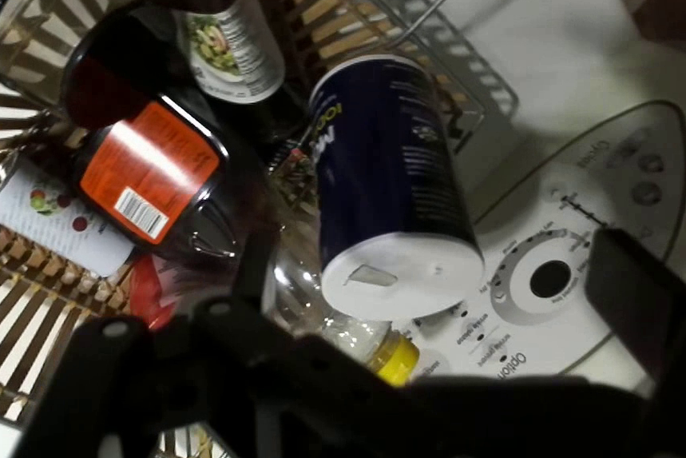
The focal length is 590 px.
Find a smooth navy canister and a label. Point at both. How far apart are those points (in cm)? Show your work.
Smooth navy canister: pixel (398, 248), depth ≈ 28.6 cm
Label: pixel (152, 164), depth ≈ 34.0 cm
Difference in the image plane ≈ 14.2 cm
Depth difference = 34.0 − 28.6 = 5.4 cm
Straight-line distance = √(difference in the image plane² + depth difference²) = √(14.2² + 5.4²) = 15.2 cm
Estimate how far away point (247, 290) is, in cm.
12.7
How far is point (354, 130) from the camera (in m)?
0.326
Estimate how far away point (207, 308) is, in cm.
11.5
